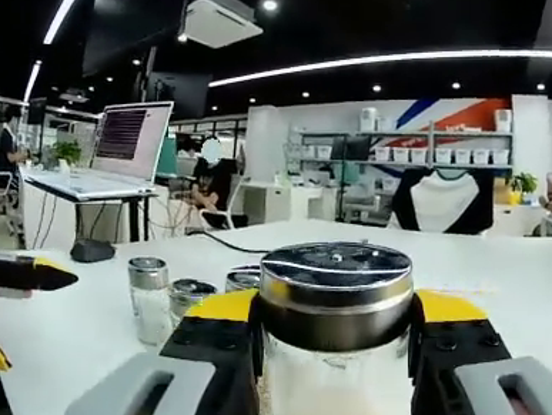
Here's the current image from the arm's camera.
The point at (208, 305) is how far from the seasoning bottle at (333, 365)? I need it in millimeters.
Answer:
44 millimeters
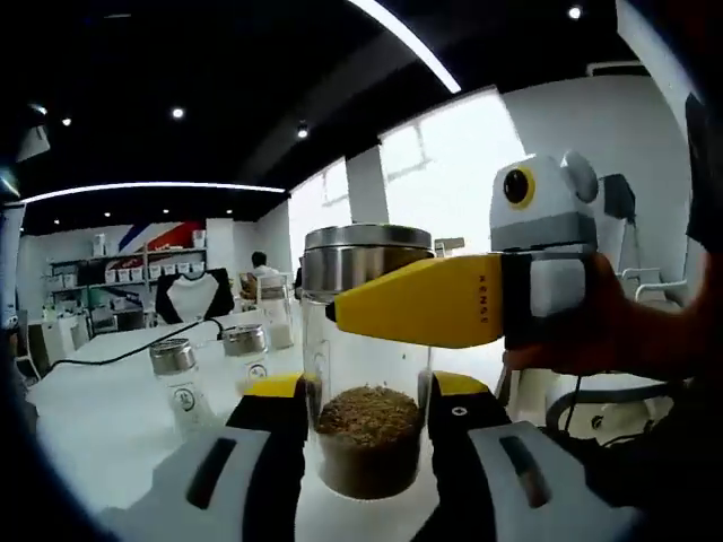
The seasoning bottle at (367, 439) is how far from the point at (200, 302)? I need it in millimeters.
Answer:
1270 millimeters
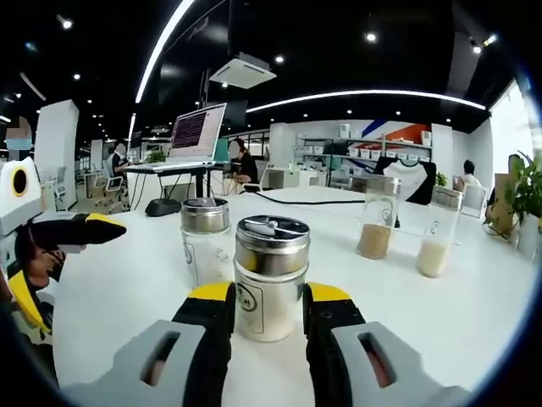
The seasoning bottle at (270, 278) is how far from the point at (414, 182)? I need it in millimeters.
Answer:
1110 millimeters
